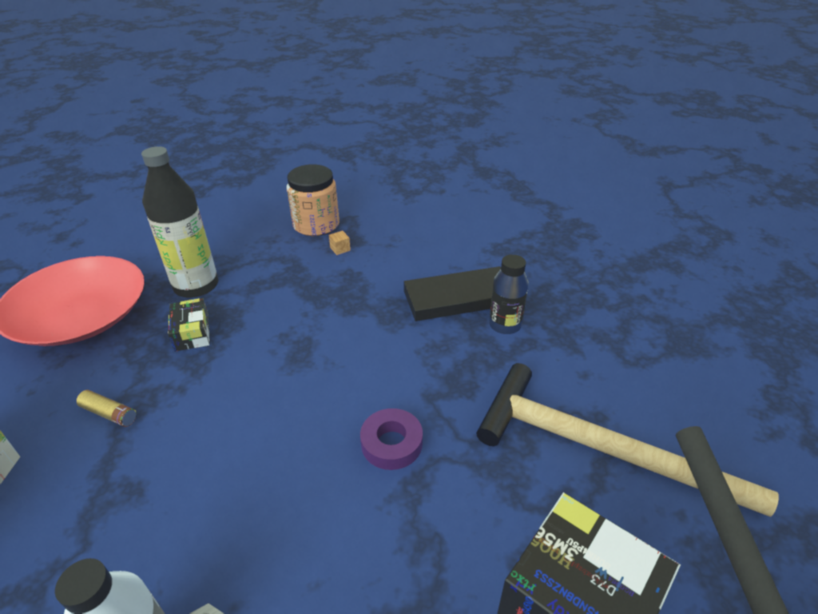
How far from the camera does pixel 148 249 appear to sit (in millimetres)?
917

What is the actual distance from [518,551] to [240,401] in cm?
35.3

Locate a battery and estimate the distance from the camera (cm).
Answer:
(106, 408), 64.0 cm

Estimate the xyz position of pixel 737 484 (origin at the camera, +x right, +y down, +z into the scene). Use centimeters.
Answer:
(32.2, 17.4, 55.5)

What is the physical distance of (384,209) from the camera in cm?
100.9

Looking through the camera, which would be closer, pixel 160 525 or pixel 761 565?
pixel 761 565

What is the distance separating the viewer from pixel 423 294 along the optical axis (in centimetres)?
79.1

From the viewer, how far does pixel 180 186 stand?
0.734m

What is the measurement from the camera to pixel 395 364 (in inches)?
28.19

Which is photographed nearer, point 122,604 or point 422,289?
point 122,604

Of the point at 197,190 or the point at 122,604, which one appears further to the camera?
the point at 197,190

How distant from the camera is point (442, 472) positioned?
0.596 metres

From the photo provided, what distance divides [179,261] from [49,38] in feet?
5.205

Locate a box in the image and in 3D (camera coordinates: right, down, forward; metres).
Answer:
(188,324), at (-0.283, 0.023, 0.728)

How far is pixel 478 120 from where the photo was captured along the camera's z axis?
131.1 cm

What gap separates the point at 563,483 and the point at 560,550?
10.96 inches

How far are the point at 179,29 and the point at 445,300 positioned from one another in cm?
168.1

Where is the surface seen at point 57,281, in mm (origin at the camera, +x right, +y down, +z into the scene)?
(-509, -36, 820)

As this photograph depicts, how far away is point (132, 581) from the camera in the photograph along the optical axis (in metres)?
0.399
